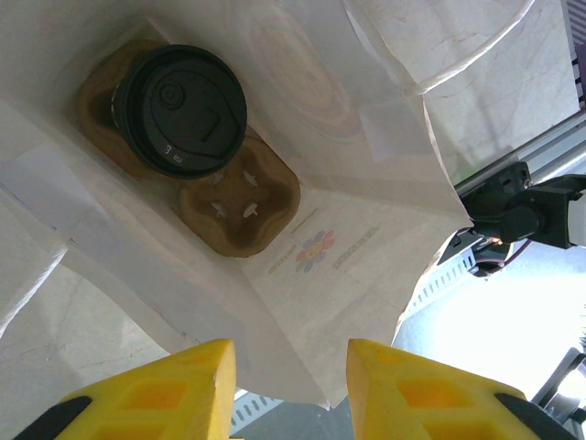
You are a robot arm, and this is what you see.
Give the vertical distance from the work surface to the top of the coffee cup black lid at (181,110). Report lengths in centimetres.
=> Roughly 15.6 centimeters
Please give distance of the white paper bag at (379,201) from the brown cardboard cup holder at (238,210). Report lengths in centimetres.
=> Roughly 18.6 centimeters
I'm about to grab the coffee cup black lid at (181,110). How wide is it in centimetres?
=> Roughly 8.3 centimeters
